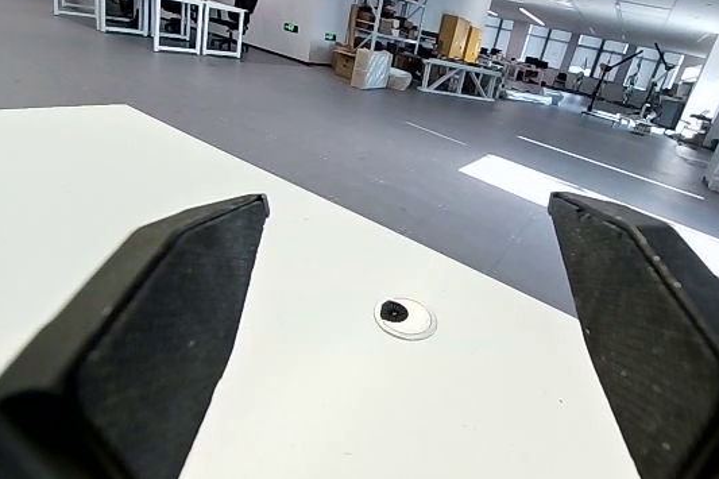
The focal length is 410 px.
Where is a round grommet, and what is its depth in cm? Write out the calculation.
Position in the image: (401, 316)
Edges: (375, 319), (435, 319)
Size in pixels = 435 − 375 = 60 px
Physical size ≈ 5.5 cm
Distance from the camera = focal length × physical size / size in pixels = 410 × 5.5 / 60 = 37.6 cm
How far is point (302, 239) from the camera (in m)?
0.455
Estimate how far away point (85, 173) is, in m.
0.485
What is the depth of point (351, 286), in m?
0.393
